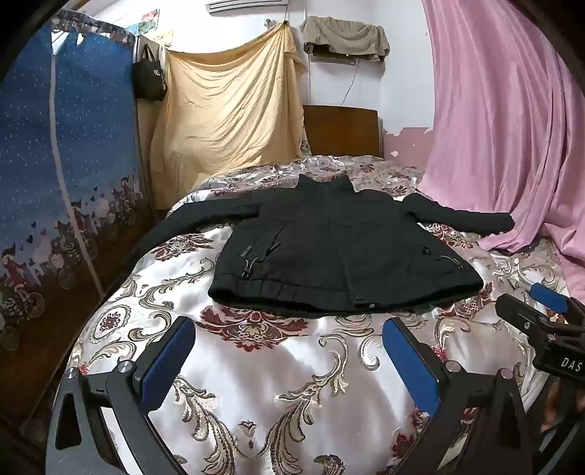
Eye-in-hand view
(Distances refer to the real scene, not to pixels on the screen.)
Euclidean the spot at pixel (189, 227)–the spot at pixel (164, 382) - 538 mm.
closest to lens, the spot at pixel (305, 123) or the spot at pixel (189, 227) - The spot at pixel (189, 227).
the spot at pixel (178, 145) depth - 1227 mm.
